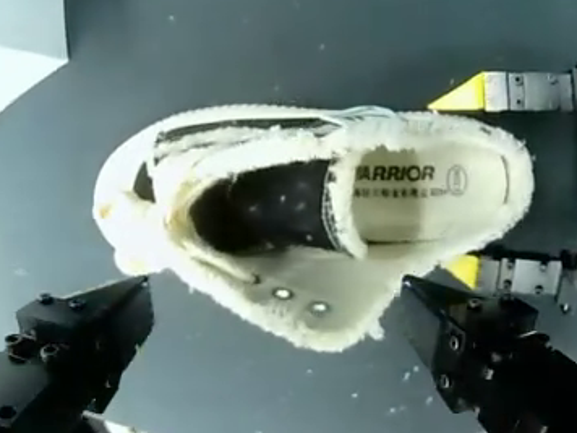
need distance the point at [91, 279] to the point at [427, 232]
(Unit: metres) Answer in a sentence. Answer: The segment joining the point at [91, 279] and the point at [427, 232] has a length of 0.277 m.
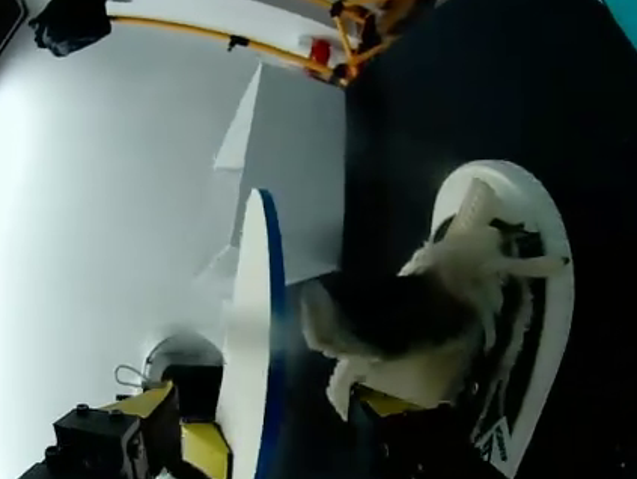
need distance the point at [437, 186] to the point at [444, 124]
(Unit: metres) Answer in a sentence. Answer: The segment joining the point at [437, 186] and the point at [444, 124] has a length of 0.063 m.
